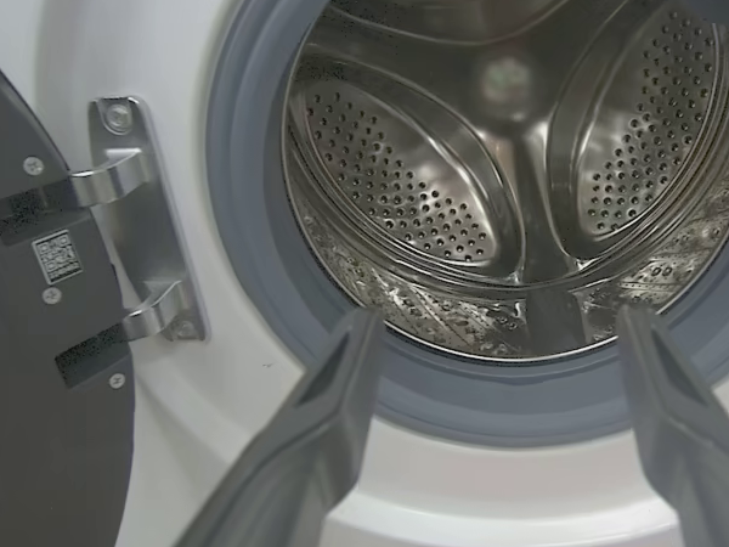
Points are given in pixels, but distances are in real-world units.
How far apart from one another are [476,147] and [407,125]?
0.084 metres

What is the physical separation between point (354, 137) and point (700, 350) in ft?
1.603

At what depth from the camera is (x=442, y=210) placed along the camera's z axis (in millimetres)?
745

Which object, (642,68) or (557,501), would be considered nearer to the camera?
(557,501)

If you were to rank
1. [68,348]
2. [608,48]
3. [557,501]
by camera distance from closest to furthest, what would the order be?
[68,348]
[557,501]
[608,48]

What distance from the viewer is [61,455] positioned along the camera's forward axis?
1.058 feet

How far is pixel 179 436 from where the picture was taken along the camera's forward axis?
16.15 inches

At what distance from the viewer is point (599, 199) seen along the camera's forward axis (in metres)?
0.701

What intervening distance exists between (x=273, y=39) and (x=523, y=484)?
1.041 feet

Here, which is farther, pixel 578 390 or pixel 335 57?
pixel 335 57

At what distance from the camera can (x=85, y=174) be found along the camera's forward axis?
31.3cm

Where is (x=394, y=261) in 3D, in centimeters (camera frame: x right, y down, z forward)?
(3.8, -1.3, 76.0)

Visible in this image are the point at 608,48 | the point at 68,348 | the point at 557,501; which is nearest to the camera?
the point at 68,348

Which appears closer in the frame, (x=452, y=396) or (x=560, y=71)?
(x=452, y=396)

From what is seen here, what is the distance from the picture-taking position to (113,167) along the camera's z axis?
0.324 metres

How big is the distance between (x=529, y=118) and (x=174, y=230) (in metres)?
0.456

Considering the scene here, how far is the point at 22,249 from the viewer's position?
29.4 cm

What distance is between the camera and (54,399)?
315mm

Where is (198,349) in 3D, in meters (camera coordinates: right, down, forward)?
(-0.098, 0.047, 0.399)

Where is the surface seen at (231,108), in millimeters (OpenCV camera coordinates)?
(-64, -81, 324)

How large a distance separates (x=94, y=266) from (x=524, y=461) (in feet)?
0.916

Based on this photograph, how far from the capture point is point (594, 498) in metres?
0.401

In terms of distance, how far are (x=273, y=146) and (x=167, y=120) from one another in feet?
0.170
